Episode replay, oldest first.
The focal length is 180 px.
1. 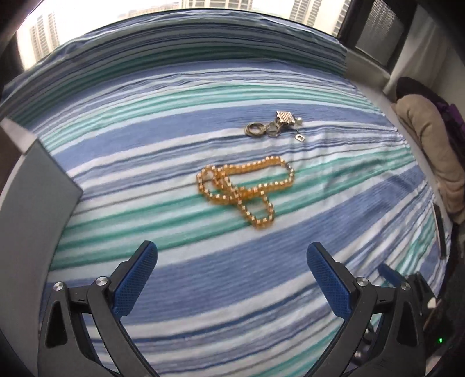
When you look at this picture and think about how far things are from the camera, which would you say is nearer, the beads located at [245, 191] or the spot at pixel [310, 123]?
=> The beads located at [245, 191].
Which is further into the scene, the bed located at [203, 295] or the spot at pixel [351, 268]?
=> The spot at pixel [351, 268].
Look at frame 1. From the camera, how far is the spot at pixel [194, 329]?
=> 11.9 cm.
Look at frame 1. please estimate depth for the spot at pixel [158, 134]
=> 21.1 cm.
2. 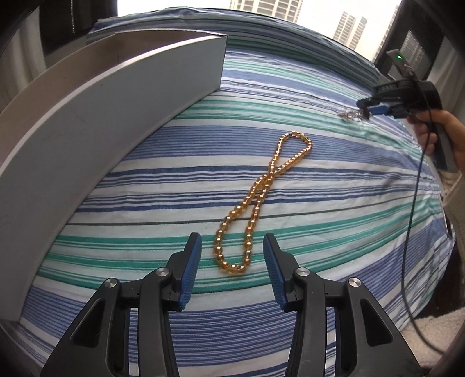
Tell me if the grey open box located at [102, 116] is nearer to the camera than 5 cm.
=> No.
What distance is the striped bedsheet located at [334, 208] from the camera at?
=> 18.0 cm.
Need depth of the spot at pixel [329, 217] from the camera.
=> 17.3 cm.
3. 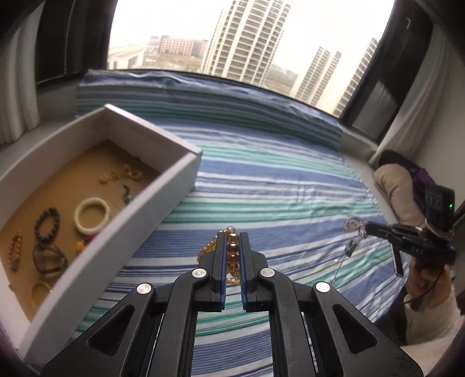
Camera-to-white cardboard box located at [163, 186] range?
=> 24.2 cm.
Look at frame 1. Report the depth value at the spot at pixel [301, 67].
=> 39.4 cm.
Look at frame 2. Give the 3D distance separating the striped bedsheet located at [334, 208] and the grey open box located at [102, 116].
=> 25.2 cm.
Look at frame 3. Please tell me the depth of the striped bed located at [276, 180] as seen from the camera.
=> 49.0 cm.
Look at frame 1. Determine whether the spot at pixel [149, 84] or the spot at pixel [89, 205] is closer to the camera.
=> The spot at pixel [89, 205].
